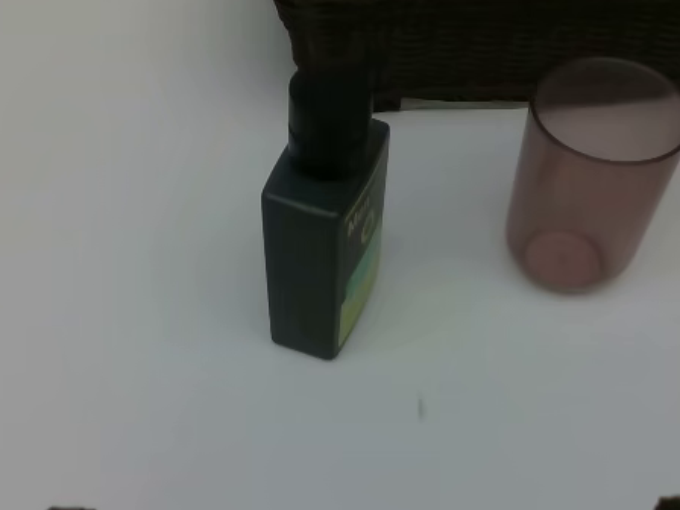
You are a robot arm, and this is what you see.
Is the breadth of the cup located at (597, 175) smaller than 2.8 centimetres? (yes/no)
no

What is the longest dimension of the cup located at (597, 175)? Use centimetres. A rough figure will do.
11 centimetres

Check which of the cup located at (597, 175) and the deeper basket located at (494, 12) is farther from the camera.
the deeper basket

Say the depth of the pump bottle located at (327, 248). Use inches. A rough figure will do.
14 inches

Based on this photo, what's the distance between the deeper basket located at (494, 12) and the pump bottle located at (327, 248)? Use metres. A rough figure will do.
0.19 metres

